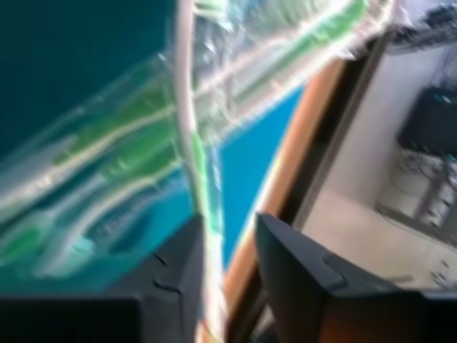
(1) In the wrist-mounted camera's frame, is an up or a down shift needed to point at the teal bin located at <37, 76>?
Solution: up
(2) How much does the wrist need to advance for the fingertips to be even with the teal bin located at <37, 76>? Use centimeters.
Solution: 2.2
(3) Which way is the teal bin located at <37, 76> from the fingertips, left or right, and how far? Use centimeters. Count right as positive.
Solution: -7.3
